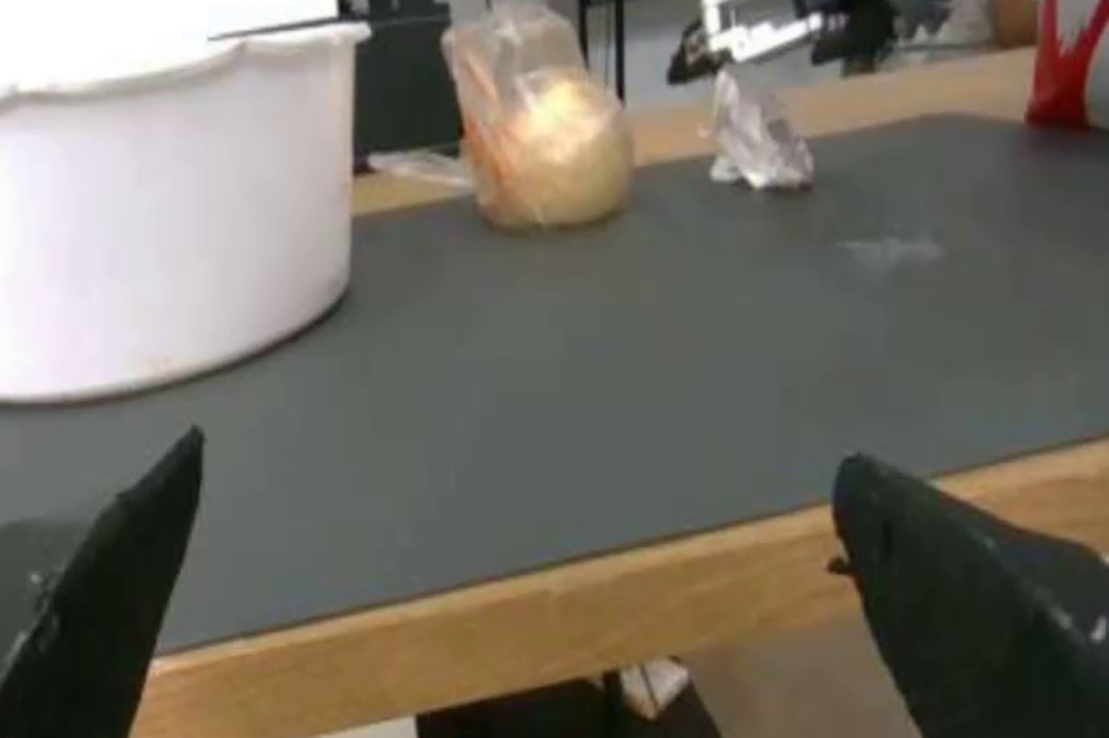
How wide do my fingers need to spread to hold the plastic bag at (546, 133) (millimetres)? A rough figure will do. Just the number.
84
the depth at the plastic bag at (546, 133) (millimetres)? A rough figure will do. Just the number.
436
